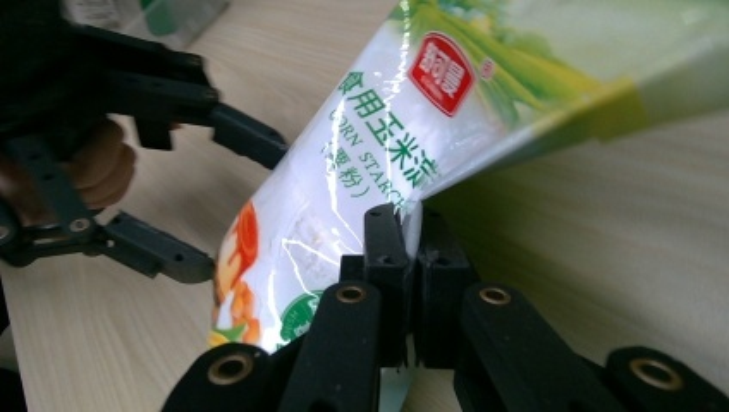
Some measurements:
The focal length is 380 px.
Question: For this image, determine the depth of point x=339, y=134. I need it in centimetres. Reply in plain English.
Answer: The camera is 12.5 centimetres from point x=339, y=134.

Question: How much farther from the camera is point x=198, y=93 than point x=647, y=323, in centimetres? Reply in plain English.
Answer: 5.7 centimetres behind.

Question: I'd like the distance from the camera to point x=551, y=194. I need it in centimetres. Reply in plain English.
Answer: About 15.9 centimetres.

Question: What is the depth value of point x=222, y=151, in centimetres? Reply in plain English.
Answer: Point x=222, y=151 sits about 28.0 centimetres away.

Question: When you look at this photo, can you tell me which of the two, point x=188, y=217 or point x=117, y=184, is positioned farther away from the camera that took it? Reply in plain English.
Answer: Point x=188, y=217 sits farther back.

